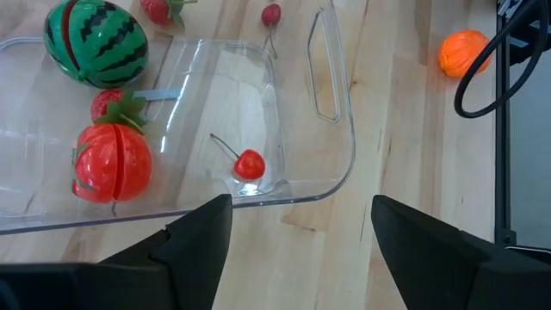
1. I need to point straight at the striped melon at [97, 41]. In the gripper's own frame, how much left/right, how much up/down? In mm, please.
Go 127mm left and 65mm up.
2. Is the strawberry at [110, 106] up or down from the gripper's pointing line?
You'd move up.
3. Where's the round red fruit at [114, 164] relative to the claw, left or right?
left
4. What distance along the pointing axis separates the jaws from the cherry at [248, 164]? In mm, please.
About 110mm along the axis.
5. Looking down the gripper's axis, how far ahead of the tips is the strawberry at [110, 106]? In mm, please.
That'd be 98mm.
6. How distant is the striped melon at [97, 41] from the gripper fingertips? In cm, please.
Something like 17.2cm.
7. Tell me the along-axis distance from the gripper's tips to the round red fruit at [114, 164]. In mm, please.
Roughly 64mm.
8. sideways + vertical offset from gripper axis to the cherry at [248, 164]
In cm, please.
Move the gripper 3.4cm left and 2.5cm down.
